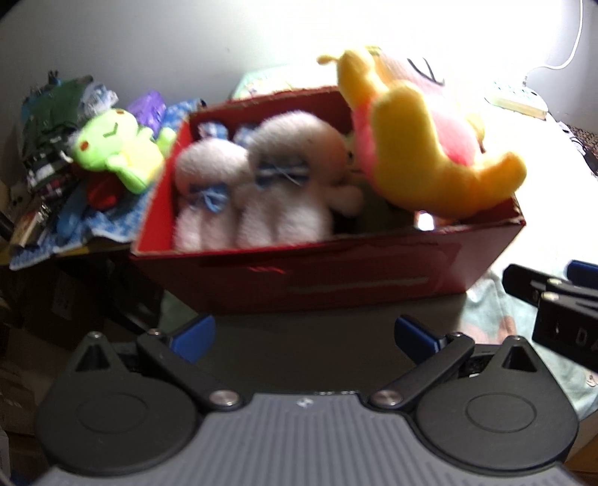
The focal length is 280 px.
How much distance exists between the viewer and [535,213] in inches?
11.85

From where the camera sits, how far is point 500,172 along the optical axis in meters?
0.142

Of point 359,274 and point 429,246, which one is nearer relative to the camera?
point 429,246

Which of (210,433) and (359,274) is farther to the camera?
(359,274)

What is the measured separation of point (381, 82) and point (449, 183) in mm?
82

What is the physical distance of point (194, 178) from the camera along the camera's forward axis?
0.727 feet

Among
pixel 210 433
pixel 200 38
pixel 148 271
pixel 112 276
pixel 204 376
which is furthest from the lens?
pixel 112 276

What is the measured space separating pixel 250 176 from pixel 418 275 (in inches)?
6.38

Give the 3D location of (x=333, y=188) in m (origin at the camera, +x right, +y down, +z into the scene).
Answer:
(0.019, -0.045, 0.202)

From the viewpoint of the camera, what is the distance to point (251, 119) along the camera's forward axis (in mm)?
280

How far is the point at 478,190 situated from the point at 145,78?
2.677ft

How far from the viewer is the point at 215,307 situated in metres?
0.259

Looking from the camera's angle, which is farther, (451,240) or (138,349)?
(451,240)

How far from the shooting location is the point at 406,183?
5.66 inches

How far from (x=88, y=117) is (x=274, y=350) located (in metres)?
0.622

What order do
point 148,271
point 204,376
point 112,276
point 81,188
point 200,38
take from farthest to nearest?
point 112,276 > point 200,38 > point 81,188 > point 148,271 > point 204,376

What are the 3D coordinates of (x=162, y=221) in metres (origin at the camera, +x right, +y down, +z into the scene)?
(-0.125, -0.023, 0.215)

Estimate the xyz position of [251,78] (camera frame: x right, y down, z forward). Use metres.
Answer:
(-0.134, -0.404, 0.563)

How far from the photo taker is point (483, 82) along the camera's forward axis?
0.442 m

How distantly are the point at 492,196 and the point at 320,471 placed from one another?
0.182 m

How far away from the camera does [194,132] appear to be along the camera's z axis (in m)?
0.277

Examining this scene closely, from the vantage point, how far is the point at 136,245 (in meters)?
0.177

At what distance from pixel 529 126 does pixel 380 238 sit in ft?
1.784
